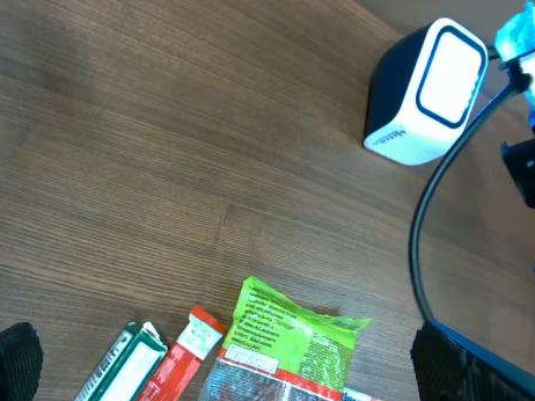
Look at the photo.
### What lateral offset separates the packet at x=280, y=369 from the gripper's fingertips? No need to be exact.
right by 4 cm

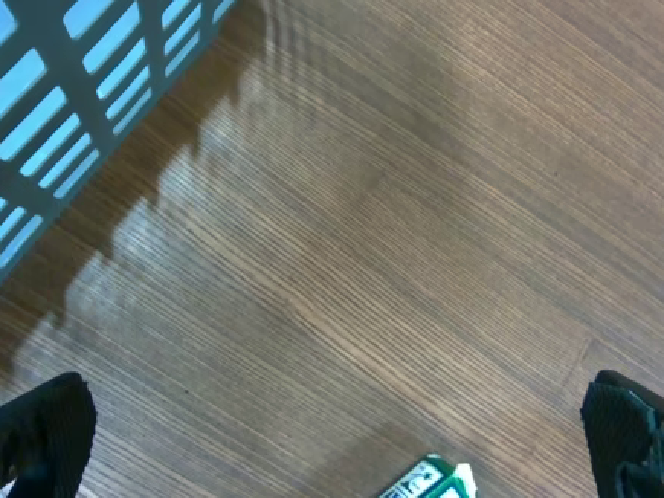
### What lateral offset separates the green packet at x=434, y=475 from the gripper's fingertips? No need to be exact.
right by 5 cm

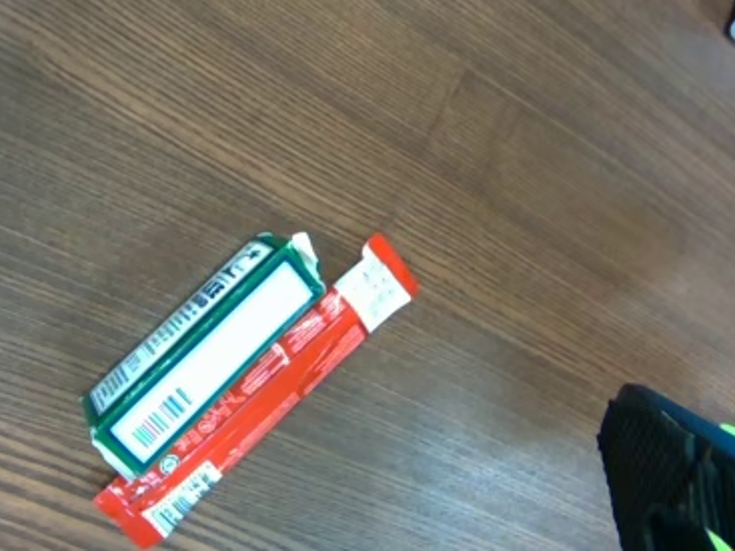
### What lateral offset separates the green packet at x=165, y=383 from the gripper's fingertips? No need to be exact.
left by 4 cm

